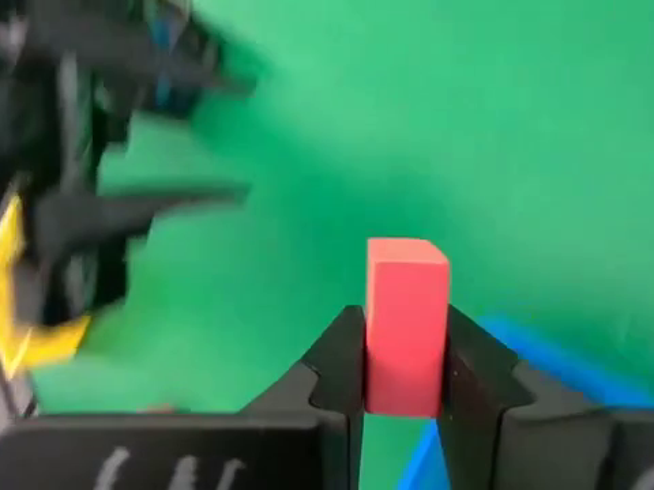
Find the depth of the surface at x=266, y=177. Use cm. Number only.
34.4
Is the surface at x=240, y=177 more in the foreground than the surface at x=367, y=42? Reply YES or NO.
NO
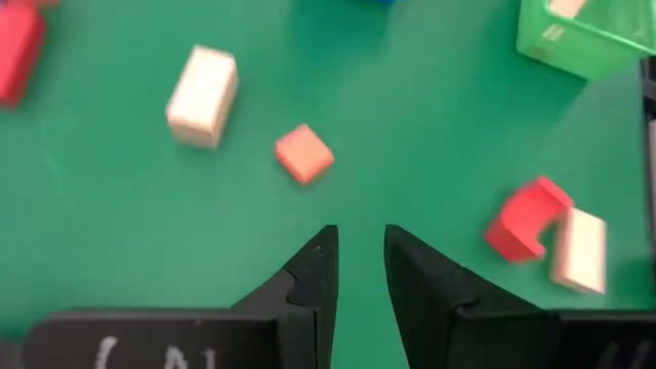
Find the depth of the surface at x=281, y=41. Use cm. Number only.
29.8
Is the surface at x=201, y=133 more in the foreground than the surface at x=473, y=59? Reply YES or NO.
YES
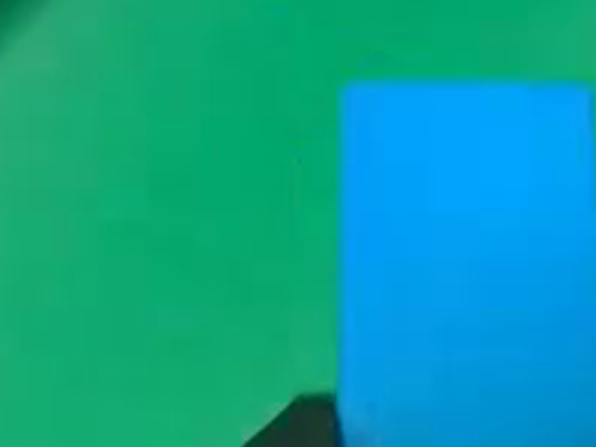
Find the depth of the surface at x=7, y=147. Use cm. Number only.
27.4
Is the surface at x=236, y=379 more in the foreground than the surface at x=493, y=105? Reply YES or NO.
NO
